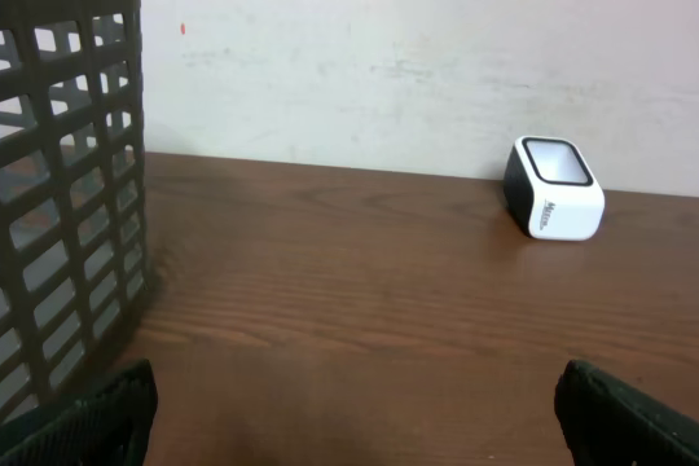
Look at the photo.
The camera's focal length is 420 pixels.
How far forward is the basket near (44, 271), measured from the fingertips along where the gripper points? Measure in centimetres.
around 9.7 cm
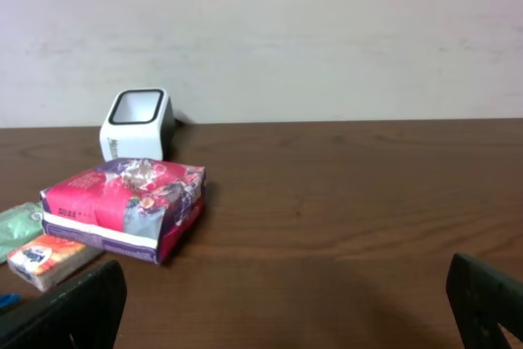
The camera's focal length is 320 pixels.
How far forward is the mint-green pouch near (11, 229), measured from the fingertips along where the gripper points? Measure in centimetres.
around 19.8 cm
